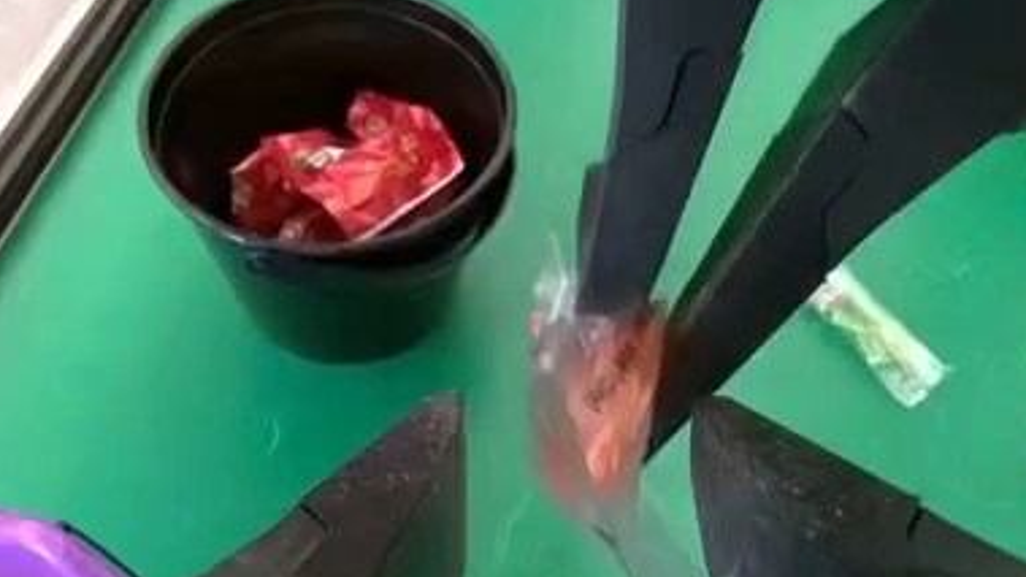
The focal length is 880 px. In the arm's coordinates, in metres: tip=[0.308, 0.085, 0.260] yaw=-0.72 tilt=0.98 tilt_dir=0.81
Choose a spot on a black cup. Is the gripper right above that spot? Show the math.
Black cup: at (269, 63)
Going straight down, the gripper lands at: (584, 432)
Gap right in the picture: about -0.109 m
Gap up in the picture: about 0.267 m
Picture right, in the arm's axes = (cos(yaw), sin(yaw)) = (cos(-0.72), sin(-0.72)) = (0.752, -0.659)
Picture up, in the arm's axes = (-sin(yaw), cos(yaw)) = (0.659, 0.752)
Move = gap right * picture right + gap up * picture up = -0.109 * (0.752, -0.659) + 0.267 * (0.659, 0.752) = (0.094, 0.273) m
Target = tip + move = (0.308, 0.085) + (0.094, 0.273) = (0.402, 0.358) m
Distance to move = sqrt(0.094^2 + 0.273^2) = 0.289 m
Lined up (within 0.02 m)? 0.289 >= 0.02, so no
